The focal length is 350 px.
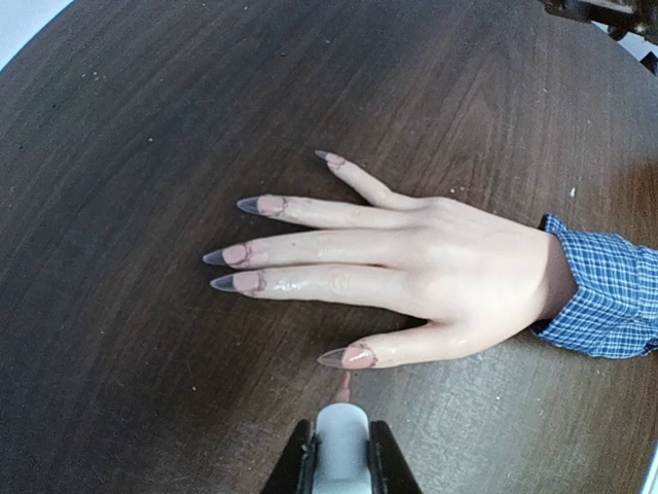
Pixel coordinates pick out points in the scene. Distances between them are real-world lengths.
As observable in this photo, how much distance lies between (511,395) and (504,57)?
0.933 ft

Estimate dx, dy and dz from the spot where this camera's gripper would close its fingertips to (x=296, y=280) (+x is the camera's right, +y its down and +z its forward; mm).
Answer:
(-19, -43, 54)

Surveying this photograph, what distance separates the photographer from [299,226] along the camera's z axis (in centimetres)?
18.7

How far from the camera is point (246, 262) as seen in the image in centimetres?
15.3

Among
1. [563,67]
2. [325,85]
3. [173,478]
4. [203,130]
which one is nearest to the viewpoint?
[173,478]

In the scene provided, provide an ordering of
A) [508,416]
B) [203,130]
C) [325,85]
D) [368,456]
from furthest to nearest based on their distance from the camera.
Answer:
[325,85]
[203,130]
[508,416]
[368,456]

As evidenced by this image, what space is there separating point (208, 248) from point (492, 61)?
0.280 meters

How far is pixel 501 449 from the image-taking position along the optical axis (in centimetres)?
16.9

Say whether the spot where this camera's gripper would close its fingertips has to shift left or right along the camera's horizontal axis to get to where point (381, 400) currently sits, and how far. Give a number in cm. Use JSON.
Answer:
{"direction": "right", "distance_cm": 2.2}

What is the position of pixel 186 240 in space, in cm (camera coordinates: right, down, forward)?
(-8.3, -0.9, 17.8)

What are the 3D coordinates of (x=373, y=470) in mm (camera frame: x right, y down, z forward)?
(8, 47, 66)

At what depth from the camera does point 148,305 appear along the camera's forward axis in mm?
166

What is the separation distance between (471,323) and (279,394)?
0.336 feet

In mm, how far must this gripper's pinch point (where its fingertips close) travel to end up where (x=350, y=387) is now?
78

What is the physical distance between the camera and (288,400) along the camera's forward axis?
0.538 feet

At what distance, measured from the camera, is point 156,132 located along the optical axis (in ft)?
0.636

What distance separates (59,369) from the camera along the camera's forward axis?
0.148 metres

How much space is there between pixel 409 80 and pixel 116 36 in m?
0.251

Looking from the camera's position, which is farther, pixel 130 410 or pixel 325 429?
pixel 130 410

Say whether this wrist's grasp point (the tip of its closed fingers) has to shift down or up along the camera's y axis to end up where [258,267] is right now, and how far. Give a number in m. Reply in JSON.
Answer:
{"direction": "up", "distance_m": 0.048}

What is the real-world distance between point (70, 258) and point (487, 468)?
27.7cm

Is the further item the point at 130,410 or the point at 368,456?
the point at 130,410

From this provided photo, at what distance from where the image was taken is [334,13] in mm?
244

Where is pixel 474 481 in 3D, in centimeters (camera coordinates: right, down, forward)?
(7.9, 13.0, 16.2)

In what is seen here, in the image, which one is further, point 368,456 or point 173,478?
point 173,478

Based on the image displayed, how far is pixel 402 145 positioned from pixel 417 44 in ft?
0.365

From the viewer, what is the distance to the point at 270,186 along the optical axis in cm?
19.3
